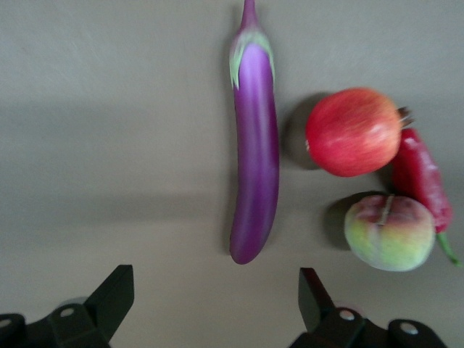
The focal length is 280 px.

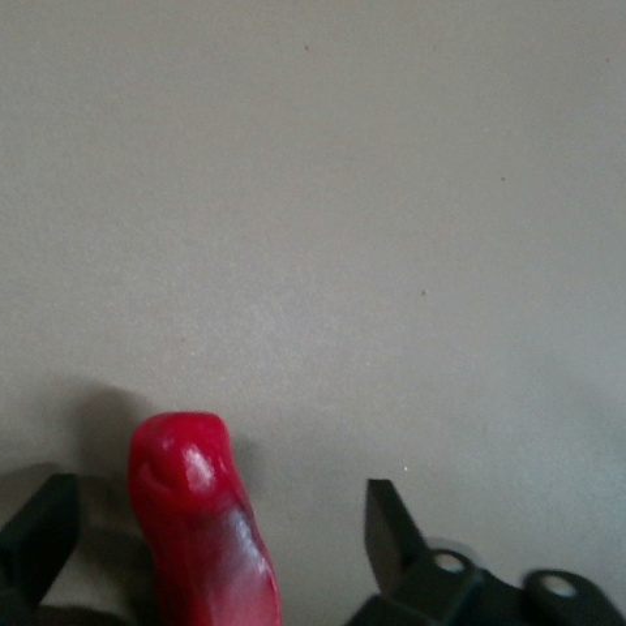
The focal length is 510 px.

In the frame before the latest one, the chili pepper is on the right.
